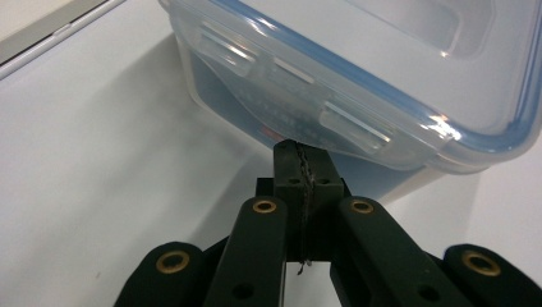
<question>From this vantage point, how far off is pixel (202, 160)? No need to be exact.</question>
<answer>Its depth is about 0.13m.</answer>
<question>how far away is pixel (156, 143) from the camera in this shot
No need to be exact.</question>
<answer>0.13m or so.</answer>
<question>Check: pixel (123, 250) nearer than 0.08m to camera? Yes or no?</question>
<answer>no</answer>
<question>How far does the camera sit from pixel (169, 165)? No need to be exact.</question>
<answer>It's about 0.12m away.</answer>
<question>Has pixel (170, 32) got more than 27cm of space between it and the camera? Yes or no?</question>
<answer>no</answer>
